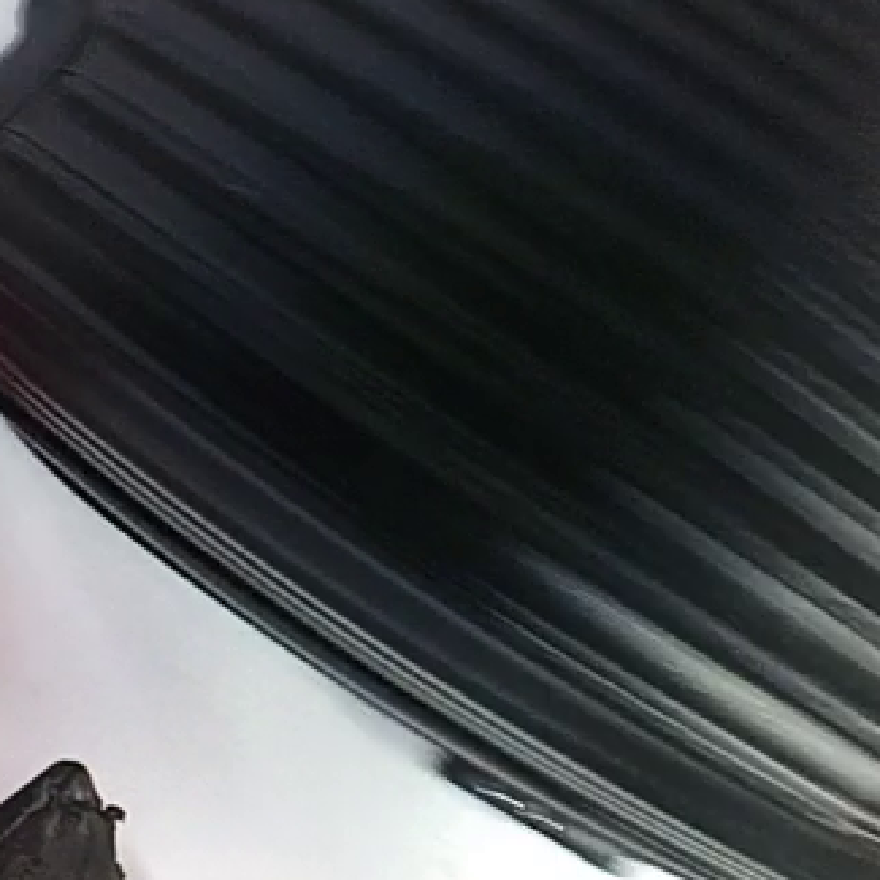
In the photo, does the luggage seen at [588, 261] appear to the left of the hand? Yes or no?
no
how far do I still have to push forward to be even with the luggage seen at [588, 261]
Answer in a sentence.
Projected onto the approach axis, the distance from the fingertips to the luggage seen at [588, 261] comes to 12.6 centimeters.
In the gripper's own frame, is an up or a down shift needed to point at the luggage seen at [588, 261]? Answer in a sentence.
In the gripper's own frame, the vertical direction toward the luggage seen at [588, 261] is up.
